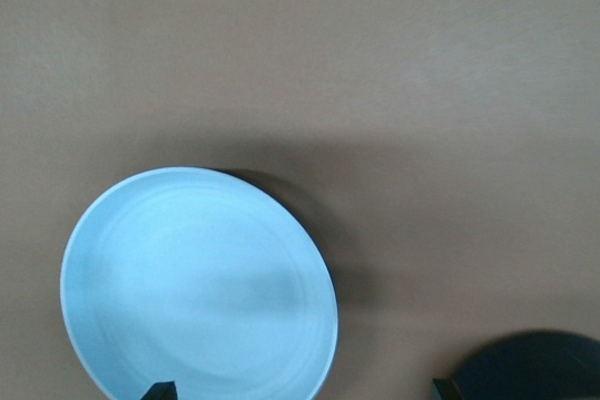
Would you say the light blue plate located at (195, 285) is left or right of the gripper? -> Pretty sure it's left.
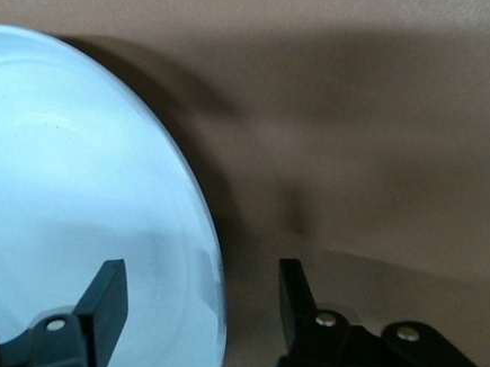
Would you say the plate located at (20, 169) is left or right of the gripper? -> Pretty sure it's left.
